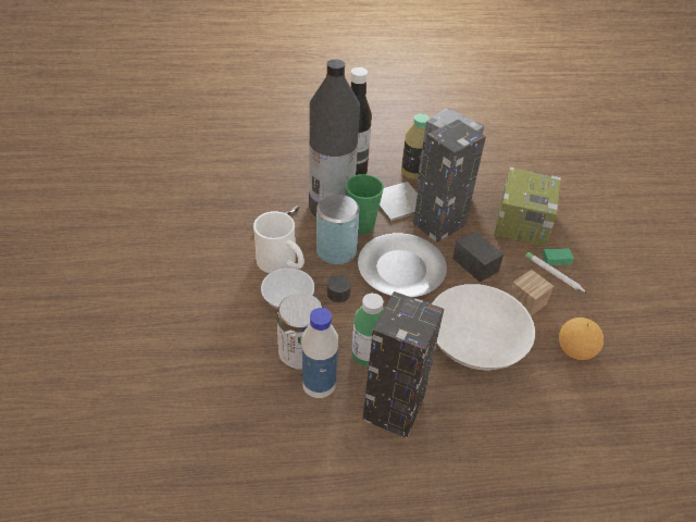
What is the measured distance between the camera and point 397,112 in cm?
156.0

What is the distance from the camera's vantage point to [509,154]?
1462mm

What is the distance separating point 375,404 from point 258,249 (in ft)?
1.21

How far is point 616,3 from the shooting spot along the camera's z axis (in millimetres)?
2027

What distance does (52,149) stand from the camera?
1.41m

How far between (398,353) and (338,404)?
8.04 inches

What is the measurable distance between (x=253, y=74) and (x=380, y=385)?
101.6cm

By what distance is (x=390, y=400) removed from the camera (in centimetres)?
91.8

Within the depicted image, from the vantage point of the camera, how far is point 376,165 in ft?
4.64

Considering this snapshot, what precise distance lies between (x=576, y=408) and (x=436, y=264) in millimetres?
343

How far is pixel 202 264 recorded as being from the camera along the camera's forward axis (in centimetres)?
119.1

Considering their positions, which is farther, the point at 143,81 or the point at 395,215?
the point at 143,81

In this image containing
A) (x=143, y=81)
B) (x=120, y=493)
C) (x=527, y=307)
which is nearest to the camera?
(x=120, y=493)

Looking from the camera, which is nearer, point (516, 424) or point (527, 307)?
point (516, 424)

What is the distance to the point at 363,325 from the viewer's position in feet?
3.24

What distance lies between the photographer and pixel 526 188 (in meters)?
1.25

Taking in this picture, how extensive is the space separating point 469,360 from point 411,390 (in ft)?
0.69

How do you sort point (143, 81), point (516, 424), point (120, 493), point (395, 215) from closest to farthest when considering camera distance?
1. point (120, 493)
2. point (516, 424)
3. point (395, 215)
4. point (143, 81)

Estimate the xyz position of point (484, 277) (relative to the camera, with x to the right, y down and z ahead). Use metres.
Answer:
(0.244, 0.030, 1.188)

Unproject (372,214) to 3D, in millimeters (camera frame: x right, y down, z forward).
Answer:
(45, -85, 1228)

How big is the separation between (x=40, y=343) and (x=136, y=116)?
637 millimetres

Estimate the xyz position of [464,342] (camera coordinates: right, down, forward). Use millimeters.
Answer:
(192, 133, 1089)

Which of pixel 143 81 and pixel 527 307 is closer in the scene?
pixel 527 307
